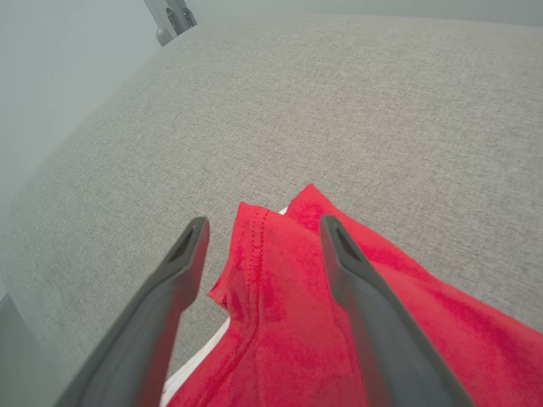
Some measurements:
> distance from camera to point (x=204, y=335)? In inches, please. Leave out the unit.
7.0
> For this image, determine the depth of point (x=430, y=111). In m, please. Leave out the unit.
0.212
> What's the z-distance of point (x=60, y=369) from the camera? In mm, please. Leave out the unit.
214
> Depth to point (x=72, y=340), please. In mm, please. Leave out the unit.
215
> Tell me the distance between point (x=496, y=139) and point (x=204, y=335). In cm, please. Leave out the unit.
22.9
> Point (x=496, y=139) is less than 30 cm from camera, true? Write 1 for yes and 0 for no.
1
